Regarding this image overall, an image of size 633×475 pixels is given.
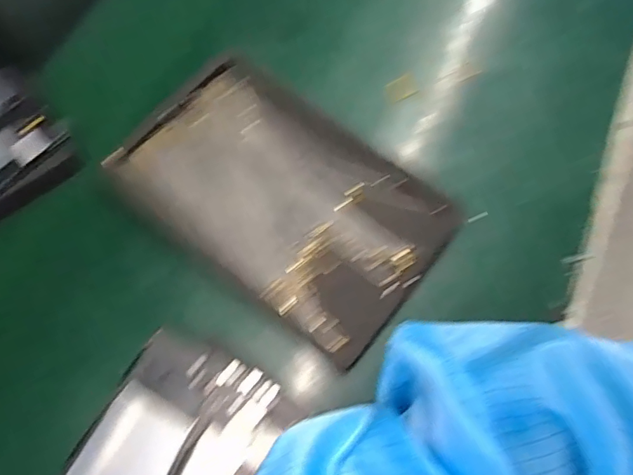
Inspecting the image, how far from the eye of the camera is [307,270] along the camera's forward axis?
344 mm

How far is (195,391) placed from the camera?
30.2cm

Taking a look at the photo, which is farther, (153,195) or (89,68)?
(89,68)

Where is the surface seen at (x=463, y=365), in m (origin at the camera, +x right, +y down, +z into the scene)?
(0.063, 0.055, 0.201)

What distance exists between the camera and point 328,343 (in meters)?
0.324

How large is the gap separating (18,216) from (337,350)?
0.886 ft

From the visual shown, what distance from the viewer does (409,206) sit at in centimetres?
36.3

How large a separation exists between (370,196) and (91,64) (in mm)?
276

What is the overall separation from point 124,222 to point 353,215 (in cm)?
17.8

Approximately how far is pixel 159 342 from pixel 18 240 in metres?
0.157

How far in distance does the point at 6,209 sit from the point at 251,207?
7.58 inches

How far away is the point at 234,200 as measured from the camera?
0.354 meters

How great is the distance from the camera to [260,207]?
0.352 m

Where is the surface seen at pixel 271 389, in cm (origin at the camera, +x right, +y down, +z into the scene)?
(-2.9, 9.8, 30.0)

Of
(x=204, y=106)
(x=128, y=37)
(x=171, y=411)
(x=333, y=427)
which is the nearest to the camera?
(x=333, y=427)

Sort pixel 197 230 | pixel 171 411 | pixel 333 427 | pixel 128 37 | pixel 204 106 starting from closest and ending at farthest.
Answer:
pixel 333 427 < pixel 171 411 < pixel 197 230 < pixel 204 106 < pixel 128 37

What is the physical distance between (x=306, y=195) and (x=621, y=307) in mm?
1178

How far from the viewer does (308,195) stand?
361 millimetres

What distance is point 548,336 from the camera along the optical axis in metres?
0.214

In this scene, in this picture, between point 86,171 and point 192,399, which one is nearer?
point 192,399

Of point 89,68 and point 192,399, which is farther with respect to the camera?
point 89,68

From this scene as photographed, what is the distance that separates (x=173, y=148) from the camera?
372mm

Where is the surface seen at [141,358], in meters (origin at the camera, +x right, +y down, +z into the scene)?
(-0.116, 0.080, 0.310)
